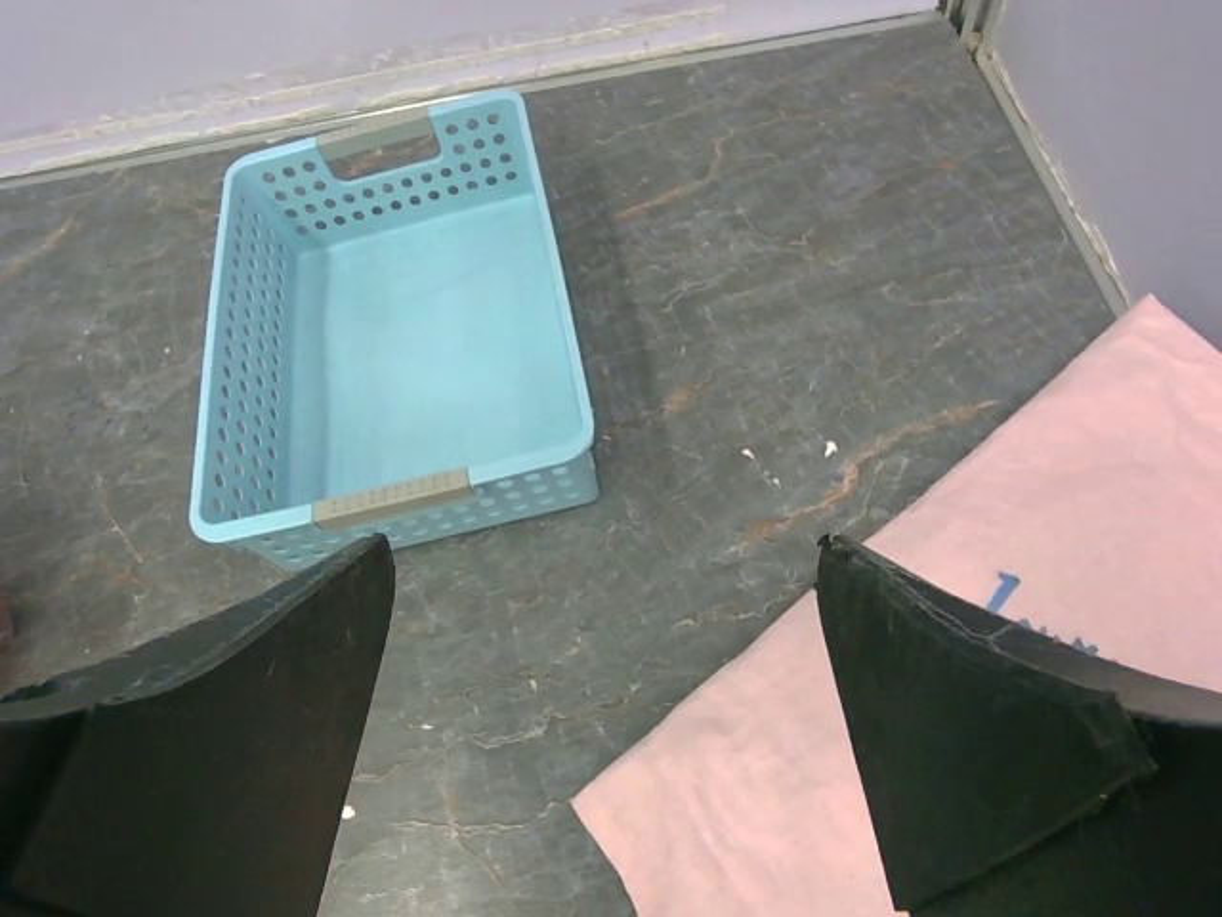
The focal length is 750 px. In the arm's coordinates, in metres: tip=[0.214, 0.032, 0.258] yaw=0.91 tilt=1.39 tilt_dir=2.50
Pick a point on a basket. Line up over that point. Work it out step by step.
Basket: at (392, 390)
Going straight down, the gripper lands at: (682, 730)
Error right in the image: about -0.181 m
Error up in the image: about 0.224 m
Image right, in the arm's axes = (cos(yaw), sin(yaw)) = (cos(0.91), sin(0.91)) = (0.614, 0.790)
Image up, in the arm's axes = (-sin(yaw), cos(yaw)) = (-0.790, 0.614)
Move = error right * image right + error up * image up = -0.181 * (0.614, 0.790) + 0.224 * (-0.790, 0.614) = (-0.288, -0.005) m
New position = tip + move = (0.214, 0.032) + (-0.288, -0.005) = (-0.074, 0.027) m
Length of the move = sqrt((-0.288)^2 + (-0.005)^2) = 0.288 m
Already lined up (within 0.02 m)? 0.288 >= 0.02, so no
